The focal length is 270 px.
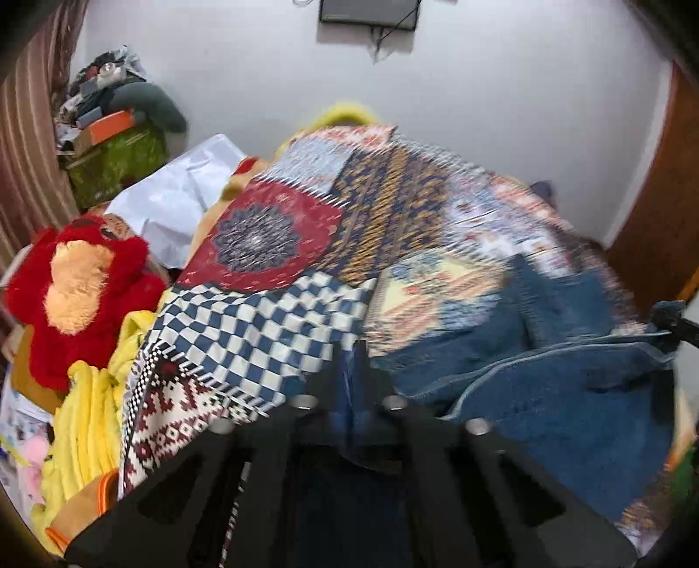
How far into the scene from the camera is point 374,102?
1045 mm

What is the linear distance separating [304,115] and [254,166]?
886 mm

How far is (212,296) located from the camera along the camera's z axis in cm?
24.4

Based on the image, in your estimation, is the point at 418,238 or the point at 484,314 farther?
the point at 418,238

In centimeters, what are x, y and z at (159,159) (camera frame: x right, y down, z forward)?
(-102.9, -65.6, 106.4)

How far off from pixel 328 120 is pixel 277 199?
95.2 cm

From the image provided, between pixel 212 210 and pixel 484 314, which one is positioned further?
pixel 212 210

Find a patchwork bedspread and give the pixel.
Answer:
(306, 271)

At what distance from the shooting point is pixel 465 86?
931 mm

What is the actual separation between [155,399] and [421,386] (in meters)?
0.215

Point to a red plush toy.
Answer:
[74, 289]

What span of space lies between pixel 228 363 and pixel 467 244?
29.1cm

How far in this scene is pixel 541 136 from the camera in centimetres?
103.4

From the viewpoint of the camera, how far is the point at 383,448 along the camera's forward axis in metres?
0.066

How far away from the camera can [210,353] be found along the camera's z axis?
20.4 centimetres

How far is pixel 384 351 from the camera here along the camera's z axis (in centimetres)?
23.5

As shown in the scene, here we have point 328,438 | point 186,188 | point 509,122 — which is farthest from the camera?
point 509,122

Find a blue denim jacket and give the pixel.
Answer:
[546,372]

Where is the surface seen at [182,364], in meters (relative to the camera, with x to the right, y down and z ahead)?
(-0.144, 0.071, 0.189)

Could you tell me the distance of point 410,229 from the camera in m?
0.373
